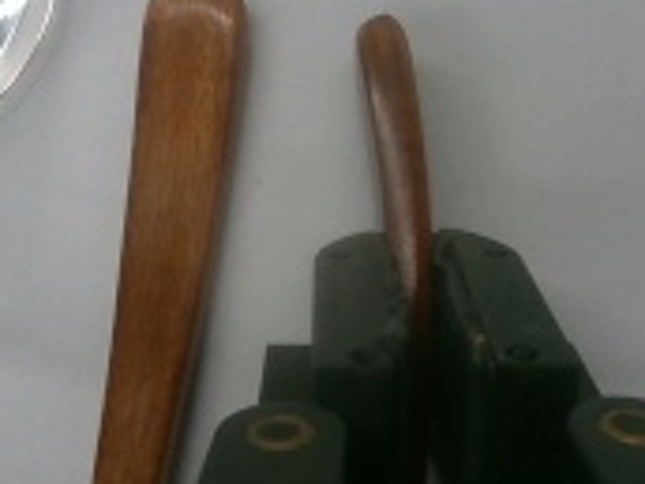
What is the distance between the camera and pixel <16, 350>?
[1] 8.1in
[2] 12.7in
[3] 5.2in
[3]

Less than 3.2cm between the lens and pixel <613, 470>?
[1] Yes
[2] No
[2]

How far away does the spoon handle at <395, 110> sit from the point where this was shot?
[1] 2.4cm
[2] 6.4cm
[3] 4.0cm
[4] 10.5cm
[4]

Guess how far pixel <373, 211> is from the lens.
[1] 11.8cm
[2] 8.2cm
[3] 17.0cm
[1]

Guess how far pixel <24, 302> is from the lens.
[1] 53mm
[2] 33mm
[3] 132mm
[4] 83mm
[3]

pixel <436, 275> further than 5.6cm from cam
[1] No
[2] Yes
[2]

